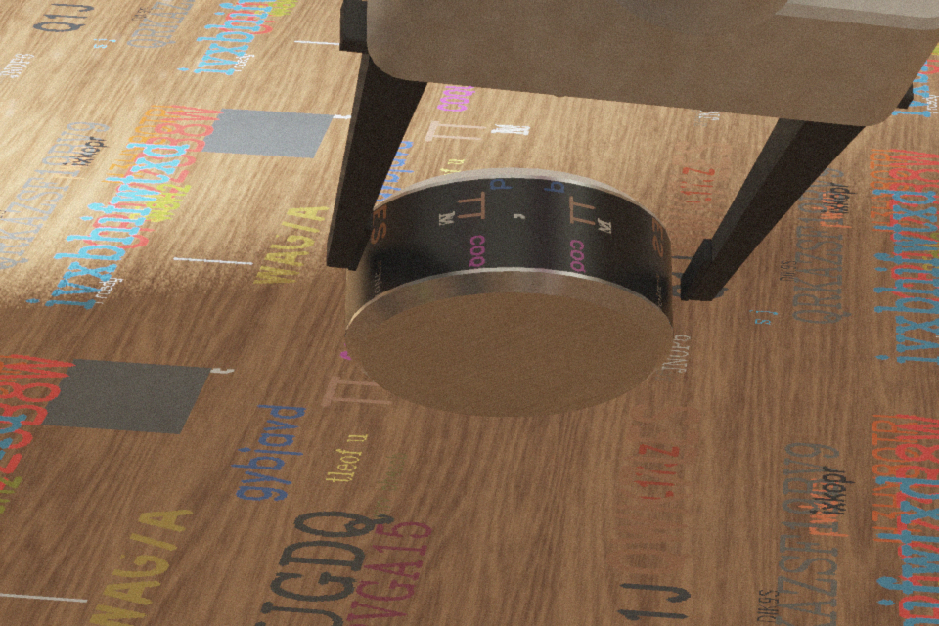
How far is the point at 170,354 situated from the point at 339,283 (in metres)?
0.103

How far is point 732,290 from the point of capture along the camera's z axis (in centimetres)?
140.1

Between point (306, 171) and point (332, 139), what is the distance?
48 millimetres

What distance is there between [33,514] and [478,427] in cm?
17.1

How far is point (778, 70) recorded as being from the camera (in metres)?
0.791

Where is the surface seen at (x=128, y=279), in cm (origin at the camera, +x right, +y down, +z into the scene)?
(-13.3, -1.3, 139.2)

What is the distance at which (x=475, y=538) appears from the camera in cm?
116.6

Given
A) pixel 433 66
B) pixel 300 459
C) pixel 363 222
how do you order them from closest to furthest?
pixel 433 66 < pixel 363 222 < pixel 300 459

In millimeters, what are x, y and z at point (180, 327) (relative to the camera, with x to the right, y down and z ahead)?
(-109, 5, 1343)

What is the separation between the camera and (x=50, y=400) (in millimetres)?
1269

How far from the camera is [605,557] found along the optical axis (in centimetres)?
115.6

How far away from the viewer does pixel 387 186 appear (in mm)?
1512

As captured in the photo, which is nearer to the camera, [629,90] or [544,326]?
[629,90]

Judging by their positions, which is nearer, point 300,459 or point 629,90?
point 629,90

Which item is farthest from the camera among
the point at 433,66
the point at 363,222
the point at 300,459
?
the point at 300,459

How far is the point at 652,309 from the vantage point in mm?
905

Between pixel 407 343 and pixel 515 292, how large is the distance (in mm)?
41

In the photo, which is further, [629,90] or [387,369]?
[387,369]

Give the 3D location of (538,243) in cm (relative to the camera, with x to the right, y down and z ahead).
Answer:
(1.7, -1.7, 89.0)

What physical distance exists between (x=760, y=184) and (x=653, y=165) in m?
0.686

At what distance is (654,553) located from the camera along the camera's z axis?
1160 millimetres

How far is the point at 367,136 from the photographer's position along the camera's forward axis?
0.842 metres

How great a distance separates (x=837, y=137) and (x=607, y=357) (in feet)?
0.366
